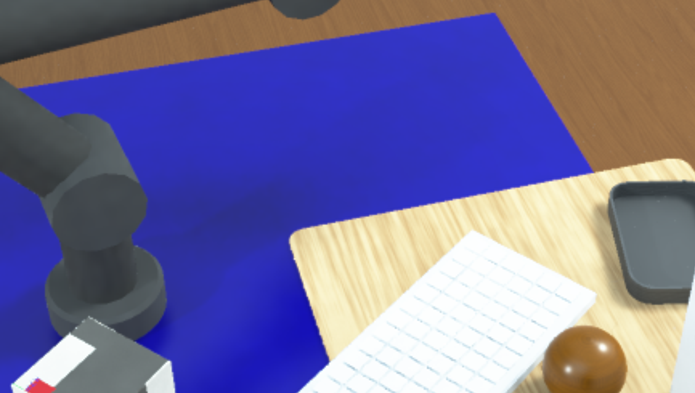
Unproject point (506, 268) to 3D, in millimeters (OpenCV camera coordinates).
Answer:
(139, 63, 1183)

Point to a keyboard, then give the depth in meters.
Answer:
[421, 379], 1.088 meters

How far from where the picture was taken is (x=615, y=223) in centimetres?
122.3

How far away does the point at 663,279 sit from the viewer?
3.895 ft

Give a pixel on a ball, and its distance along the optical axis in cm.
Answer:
(585, 368), 104.0 cm

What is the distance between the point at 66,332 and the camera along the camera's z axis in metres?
1.14

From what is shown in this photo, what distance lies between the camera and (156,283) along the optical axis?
115.2 cm

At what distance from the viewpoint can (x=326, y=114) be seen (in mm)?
1379

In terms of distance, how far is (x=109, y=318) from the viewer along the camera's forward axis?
112.3 centimetres

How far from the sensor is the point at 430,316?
1.14m

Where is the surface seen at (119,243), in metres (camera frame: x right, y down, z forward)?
(-0.181, 0.037, 1.083)

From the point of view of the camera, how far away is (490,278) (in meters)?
1.17
